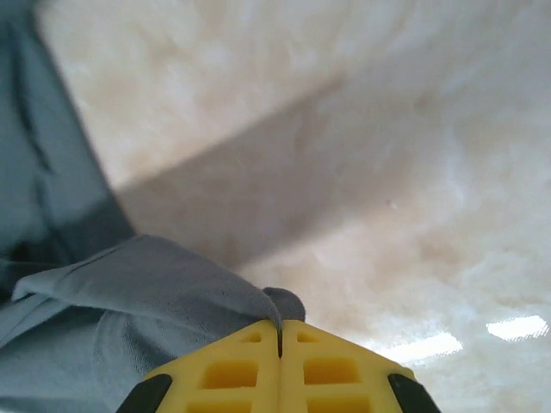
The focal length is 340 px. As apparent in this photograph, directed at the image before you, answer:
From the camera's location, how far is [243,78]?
21.5 cm

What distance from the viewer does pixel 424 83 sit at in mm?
183

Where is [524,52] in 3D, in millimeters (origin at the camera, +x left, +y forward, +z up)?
(-124, 167, 79)

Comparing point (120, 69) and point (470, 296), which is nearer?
point (470, 296)

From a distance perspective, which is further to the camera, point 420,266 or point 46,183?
point 46,183

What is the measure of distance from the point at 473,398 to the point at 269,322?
16.6cm

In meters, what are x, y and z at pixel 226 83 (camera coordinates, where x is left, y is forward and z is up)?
(0.032, 0.219, 0.082)

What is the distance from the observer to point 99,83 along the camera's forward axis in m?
0.250

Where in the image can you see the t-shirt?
[129,292]

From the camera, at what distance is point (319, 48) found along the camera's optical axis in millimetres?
199

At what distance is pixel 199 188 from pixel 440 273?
0.517 ft

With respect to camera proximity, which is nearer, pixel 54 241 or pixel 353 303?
pixel 353 303

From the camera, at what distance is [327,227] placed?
20.5cm

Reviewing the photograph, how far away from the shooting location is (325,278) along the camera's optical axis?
207 mm

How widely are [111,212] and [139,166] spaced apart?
0.043m

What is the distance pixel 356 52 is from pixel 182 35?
117 mm

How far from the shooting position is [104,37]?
0.246m

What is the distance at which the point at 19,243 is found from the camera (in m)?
0.271
